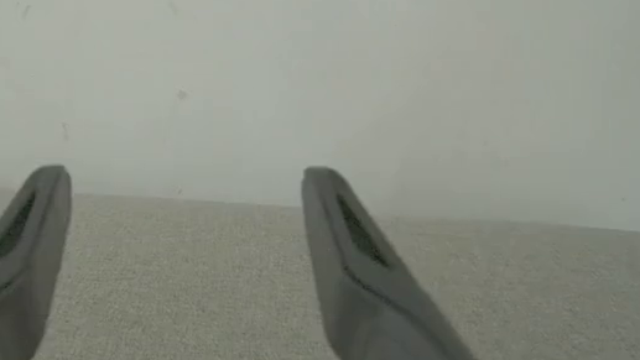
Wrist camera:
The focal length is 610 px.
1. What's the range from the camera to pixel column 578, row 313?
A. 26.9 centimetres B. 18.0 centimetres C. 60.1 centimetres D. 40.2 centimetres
D
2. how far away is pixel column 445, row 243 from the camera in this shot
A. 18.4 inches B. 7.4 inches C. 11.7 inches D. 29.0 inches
A
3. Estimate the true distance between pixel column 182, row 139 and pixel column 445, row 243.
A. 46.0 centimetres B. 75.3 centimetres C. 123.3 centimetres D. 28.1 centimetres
D
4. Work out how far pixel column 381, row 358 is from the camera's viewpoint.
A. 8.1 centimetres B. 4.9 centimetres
A
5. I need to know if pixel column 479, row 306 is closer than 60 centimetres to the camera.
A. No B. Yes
B
